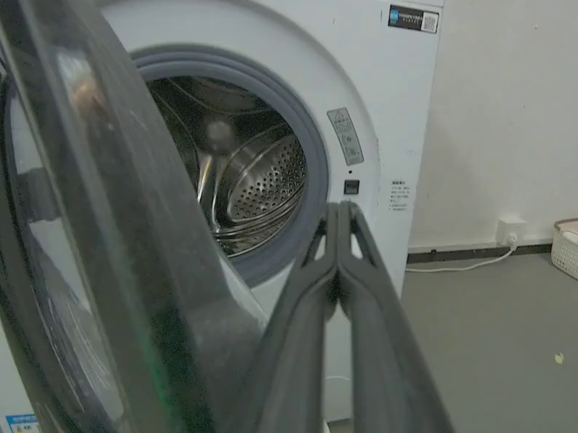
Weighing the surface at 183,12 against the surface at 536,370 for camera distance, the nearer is the surface at 183,12.
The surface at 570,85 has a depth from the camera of 98.8 centimeters.
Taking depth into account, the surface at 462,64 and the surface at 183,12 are 85.2 centimeters apart.
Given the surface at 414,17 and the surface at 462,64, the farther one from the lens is the surface at 462,64.
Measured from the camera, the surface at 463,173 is 109.4 centimeters away.
